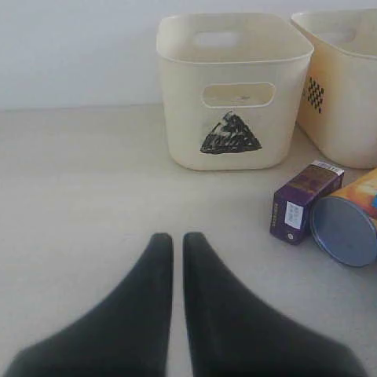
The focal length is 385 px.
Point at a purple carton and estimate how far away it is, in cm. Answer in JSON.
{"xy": [302, 201], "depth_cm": 35.6}
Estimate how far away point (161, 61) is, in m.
0.43
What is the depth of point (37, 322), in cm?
31.6
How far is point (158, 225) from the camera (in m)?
0.41
